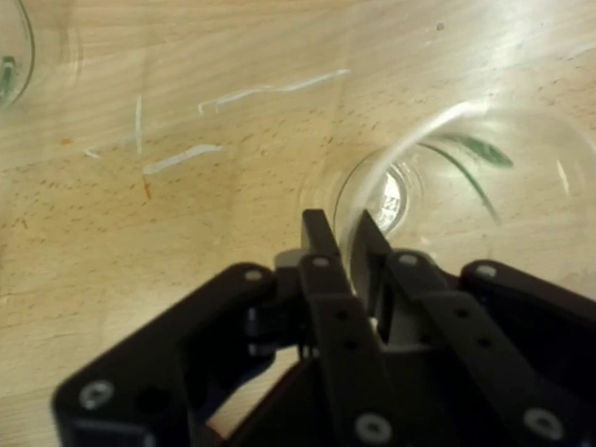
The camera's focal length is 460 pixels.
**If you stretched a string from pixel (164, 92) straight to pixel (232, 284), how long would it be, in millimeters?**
Somewhere around 148 millimeters.

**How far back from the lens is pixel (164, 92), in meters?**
It's 0.226 meters away.

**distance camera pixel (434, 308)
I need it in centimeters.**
I'd say 9.9 centimeters.

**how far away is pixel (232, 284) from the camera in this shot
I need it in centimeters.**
Close to 11.3 centimeters.

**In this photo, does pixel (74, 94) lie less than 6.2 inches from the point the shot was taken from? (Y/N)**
N

